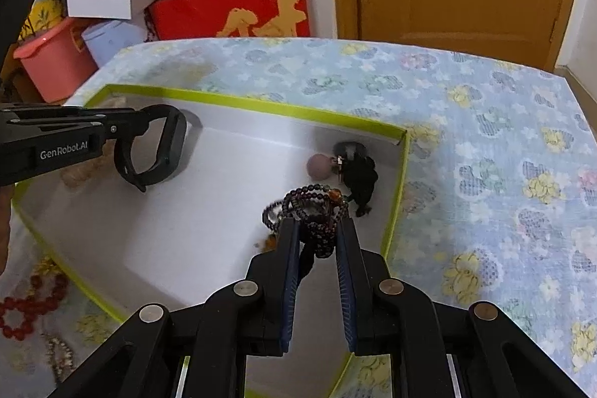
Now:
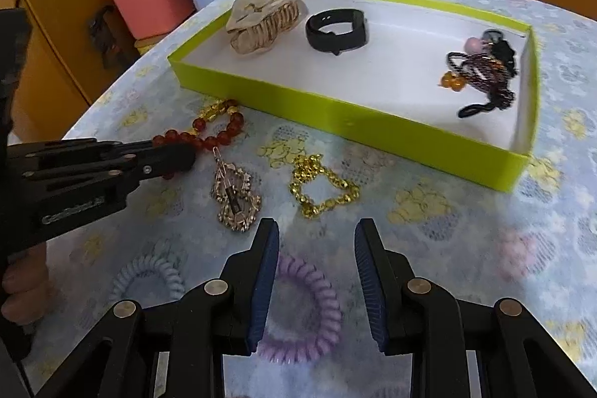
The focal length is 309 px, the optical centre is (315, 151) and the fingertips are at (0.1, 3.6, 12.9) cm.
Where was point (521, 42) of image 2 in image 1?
[393, 150]
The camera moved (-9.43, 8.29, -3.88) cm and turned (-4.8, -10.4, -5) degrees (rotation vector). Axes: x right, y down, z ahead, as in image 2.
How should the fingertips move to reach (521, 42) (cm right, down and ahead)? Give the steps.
Match in image 1: (393, 150)
Lens distortion: too large to triangulate
Depth by eye ≈ 20.4 cm
Right of the camera ≈ 17.2 cm
Down from the camera ≈ -9.1 cm
From the fingertips = (right, down, depth) - fingertips = (17.2, -9.1, 20.4) - (0.1, 3.6, 12.9) = (17.1, -12.7, 7.5) cm
If I closed now, would that point be between the fingertips? no
